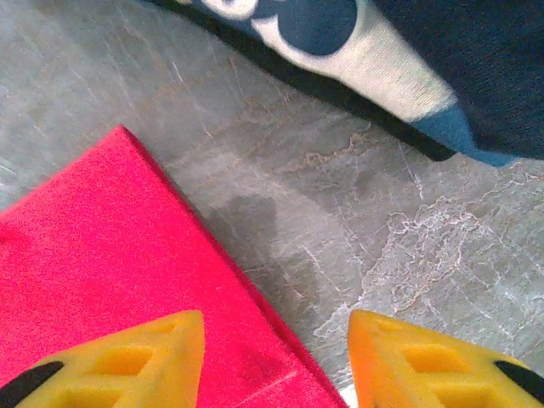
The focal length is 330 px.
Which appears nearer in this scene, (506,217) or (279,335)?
(279,335)

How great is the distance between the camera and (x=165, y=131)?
150 mm

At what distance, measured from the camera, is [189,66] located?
6.00 inches

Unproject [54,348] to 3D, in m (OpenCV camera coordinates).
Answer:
(-0.092, 0.062, 0.138)

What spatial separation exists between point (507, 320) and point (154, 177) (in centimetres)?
17.8

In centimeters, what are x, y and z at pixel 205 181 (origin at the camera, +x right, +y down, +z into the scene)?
(-3.2, -0.9, 15.0)

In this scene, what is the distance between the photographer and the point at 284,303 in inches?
5.93

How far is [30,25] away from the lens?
0.15 metres

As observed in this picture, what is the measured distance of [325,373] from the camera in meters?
0.15

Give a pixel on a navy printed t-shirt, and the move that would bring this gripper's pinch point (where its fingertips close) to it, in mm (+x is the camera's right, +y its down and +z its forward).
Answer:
[476,76], offset (47, -65, -15)

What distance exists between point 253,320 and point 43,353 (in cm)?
8.9

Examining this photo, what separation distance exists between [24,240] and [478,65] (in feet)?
0.55

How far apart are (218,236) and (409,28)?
10.7 centimetres

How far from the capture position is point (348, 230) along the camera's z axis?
0.510 ft

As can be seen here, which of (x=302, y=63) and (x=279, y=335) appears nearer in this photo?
(x=302, y=63)

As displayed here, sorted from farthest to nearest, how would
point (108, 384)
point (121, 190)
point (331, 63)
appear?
point (121, 190)
point (331, 63)
point (108, 384)

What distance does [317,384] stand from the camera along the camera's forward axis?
141 mm

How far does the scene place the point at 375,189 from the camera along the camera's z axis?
15.8 cm
